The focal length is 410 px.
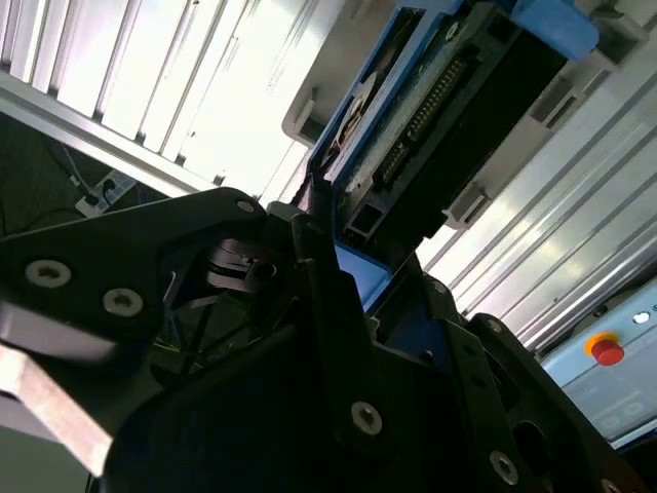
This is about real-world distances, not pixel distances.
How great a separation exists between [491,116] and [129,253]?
0.10 meters

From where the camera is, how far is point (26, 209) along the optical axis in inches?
52.28

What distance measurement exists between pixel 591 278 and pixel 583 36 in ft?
1.45

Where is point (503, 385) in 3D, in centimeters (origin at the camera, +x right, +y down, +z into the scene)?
(4.7, 3.8, 10.8)

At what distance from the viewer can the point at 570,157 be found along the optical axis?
0.38 m

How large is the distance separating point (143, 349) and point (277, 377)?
0.02m

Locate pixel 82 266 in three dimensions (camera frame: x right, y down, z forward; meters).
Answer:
(-0.044, 0.004, 0.072)

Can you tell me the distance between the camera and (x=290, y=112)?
358 millimetres

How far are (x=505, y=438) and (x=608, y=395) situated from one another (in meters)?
0.56

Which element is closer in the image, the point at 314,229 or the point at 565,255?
the point at 314,229

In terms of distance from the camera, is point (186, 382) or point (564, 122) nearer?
point (186, 382)

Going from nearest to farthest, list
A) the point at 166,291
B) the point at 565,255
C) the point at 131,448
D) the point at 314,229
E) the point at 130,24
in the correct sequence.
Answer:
1. the point at 131,448
2. the point at 166,291
3. the point at 314,229
4. the point at 130,24
5. the point at 565,255

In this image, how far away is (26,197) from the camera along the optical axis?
51.51 inches

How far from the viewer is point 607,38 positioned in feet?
0.98

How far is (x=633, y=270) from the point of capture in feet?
1.48

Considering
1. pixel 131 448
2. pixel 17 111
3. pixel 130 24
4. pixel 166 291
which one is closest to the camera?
pixel 131 448

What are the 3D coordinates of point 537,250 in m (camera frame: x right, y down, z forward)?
(0.228, 0.007, 0.438)

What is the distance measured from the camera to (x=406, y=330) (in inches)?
4.79

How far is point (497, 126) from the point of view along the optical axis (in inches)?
4.41

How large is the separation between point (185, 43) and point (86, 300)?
330 mm

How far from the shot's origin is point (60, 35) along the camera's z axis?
0.33 meters

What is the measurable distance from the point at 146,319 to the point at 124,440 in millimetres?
19

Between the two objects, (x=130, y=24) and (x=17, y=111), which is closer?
(x=130, y=24)
